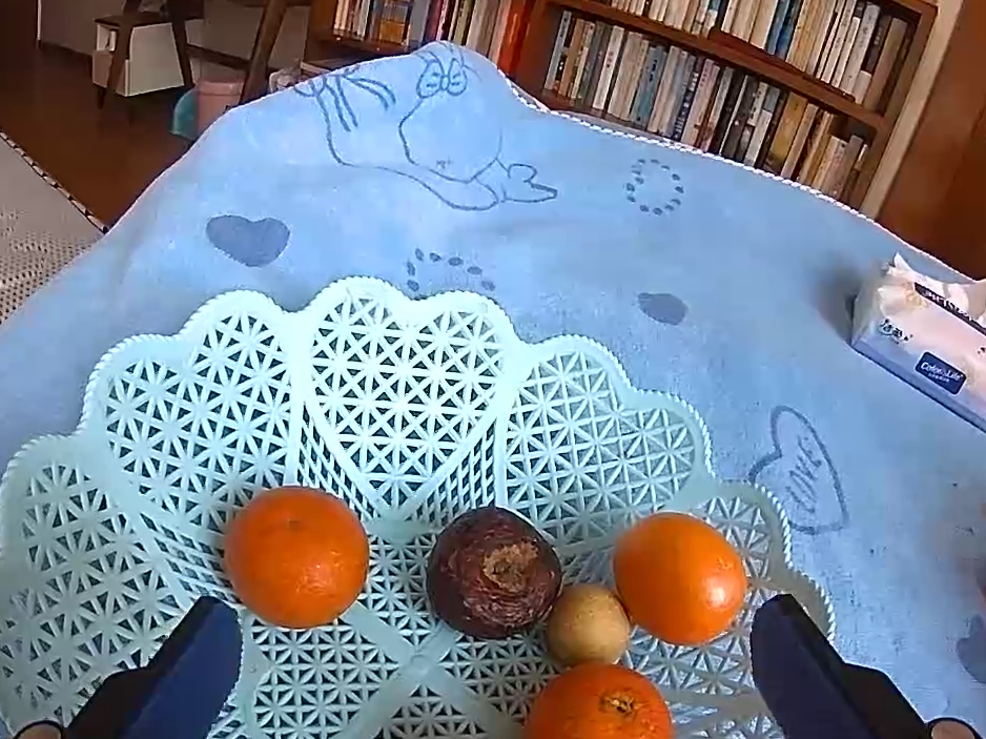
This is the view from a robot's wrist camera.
distant one of the dark fruit at (494,572), the blue cloth	The blue cloth
grip width for the dark fruit at (494,572)	38 mm
